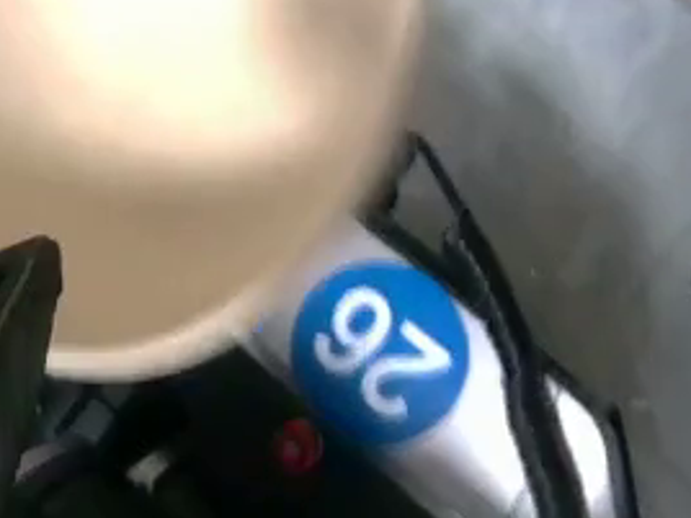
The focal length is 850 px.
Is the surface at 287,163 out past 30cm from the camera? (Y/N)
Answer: N.
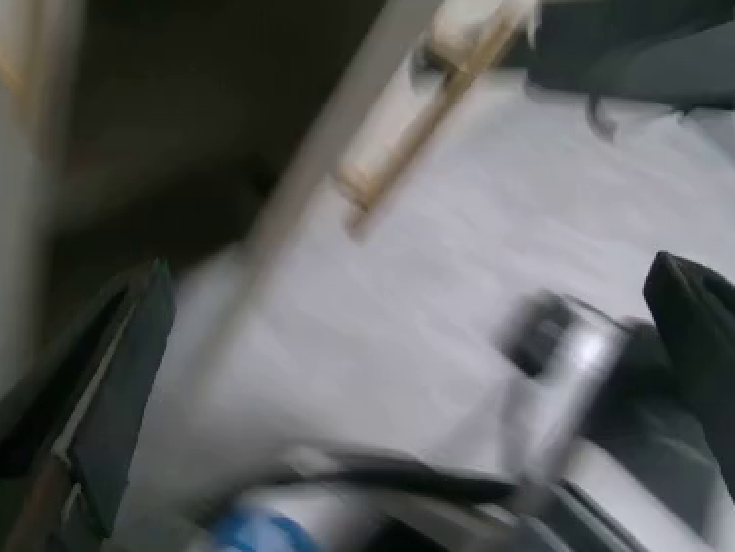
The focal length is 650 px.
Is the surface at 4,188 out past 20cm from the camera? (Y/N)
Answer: Y.
